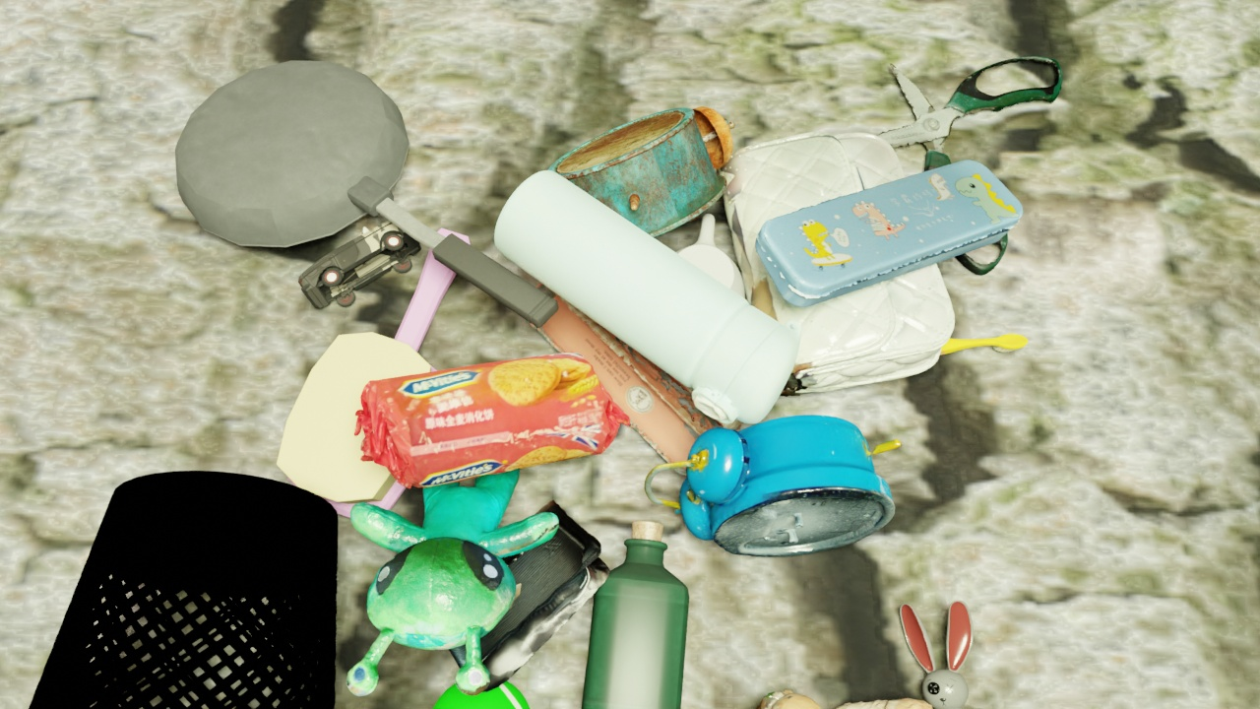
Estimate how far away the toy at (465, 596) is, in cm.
56.8
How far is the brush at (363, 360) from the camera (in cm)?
65.2
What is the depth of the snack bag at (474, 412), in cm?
59.7
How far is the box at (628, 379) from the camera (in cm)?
65.1
